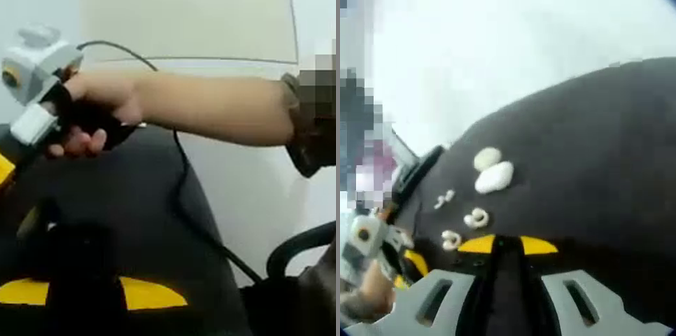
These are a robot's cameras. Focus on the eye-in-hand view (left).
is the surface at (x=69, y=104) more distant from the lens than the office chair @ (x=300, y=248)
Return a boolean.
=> False
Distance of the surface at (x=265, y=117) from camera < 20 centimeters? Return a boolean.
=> False
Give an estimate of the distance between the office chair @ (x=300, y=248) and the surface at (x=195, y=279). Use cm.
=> 36.5
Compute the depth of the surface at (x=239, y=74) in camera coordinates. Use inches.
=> 29.5
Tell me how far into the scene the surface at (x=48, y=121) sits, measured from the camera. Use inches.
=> 7.7
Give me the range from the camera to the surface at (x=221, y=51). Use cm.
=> 71.6
